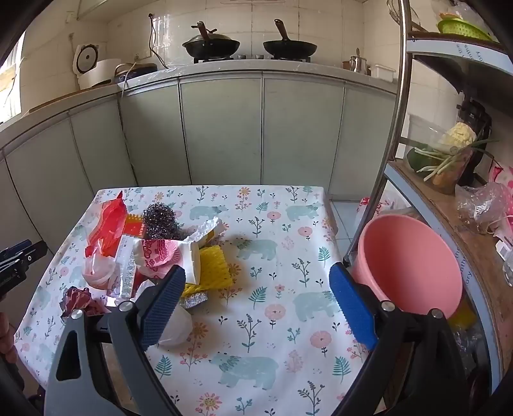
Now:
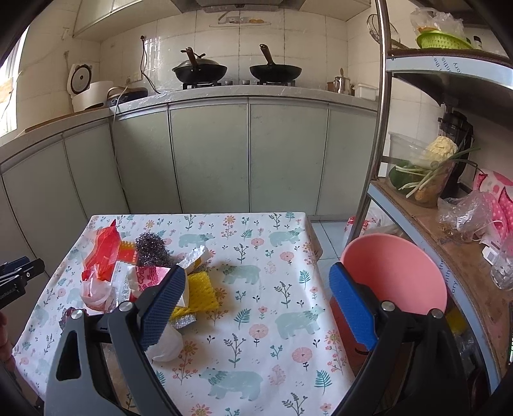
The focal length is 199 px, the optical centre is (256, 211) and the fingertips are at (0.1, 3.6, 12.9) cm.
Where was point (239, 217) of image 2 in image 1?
[255, 189]
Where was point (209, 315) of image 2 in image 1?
[222, 293]
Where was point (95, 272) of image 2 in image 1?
[98, 247]
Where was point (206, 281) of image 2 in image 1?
[219, 255]
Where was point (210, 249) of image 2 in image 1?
[223, 222]
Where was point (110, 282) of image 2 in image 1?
[114, 257]
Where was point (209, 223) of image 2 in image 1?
[222, 195]
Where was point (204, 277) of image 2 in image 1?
[217, 252]
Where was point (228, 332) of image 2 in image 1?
[241, 313]
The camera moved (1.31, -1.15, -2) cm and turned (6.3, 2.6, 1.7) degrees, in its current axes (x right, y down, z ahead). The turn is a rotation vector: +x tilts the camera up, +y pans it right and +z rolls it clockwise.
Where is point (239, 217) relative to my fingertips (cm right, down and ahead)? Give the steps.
Same point in image 1: (255, 189)
Lens distortion: small
Corrected for the turn = (255, 189) rotated by (-6.3, -2.6, -1.7) degrees = (246, 211)
Disparity in x = 246 - 239 = 7 px, too small to triangulate
Estimated depth ≈ 39.2 cm
Right of the camera = (x - centre x) * depth / focal length = (239 - 256) * 39.2 / 199 = -3.3 cm
Down from the camera = (y - centre y) * depth / focal length = (217 - 211) * 39.2 / 199 = 1.2 cm
Offset = (right, down, depth) - fingertips = (-3.3, 1.2, 39.2) - (0.1, 3.6, 12.9) = (-3.4, -2.4, 26.3) cm
Would closing now pinch that exact spot? no
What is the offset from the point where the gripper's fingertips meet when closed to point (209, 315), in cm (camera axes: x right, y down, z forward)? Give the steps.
Same point in image 1: (222, 293)
Lens distortion: too large to triangulate
Estimated depth ≈ 22.5 cm
Right of the camera ≈ -6.1 cm
Down from the camera ≈ 13.4 cm
Offset = (right, down, depth) - fingertips = (-6.1, 13.4, 22.5) - (0.1, 3.6, 12.9) = (-6.2, 9.8, 9.6) cm
Would closing now pinch that exact spot? no
